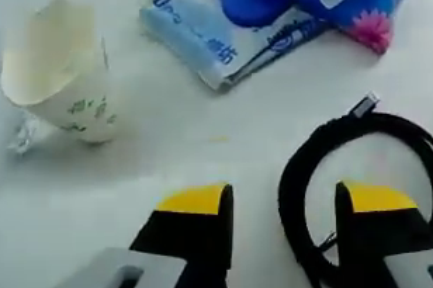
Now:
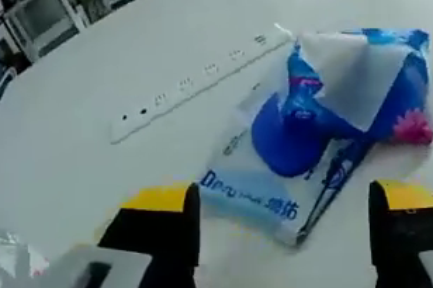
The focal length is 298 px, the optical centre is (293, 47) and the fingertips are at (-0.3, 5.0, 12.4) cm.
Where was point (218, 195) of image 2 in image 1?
[164, 17]
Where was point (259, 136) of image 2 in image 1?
out of view
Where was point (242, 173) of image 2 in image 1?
[195, 6]
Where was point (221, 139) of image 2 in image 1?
out of view
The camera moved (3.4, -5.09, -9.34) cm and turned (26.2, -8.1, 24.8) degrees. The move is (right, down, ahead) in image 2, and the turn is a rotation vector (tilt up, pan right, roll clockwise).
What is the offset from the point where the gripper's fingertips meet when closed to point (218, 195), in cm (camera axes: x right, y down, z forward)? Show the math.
Same point in image 1: (164, 17)
Lens distortion: too large to triangulate
Estimated depth ≈ 24.3 cm
Right of the camera ≈ -6.9 cm
Down from the camera ≈ 13.6 cm
From the fingertips = (right, down, depth) − fingertips = (-6.9, 13.6, 24.3) − (-0.3, 5.0, 12.4) = (-6.6, 8.6, 11.9) cm
Between the fingers? no
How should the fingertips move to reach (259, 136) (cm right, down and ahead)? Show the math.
Same point in image 1: out of view, so can't triangulate
Estimated depth ≈ 28.5 cm
Right of the camera ≈ -3.4 cm
Down from the camera ≈ 8.9 cm
From the fingertips = (right, down, depth) − fingertips = (-3.4, 8.9, 28.5) − (-0.3, 5.0, 12.4) = (-3.1, 3.9, 16.1) cm
Between the fingers? no
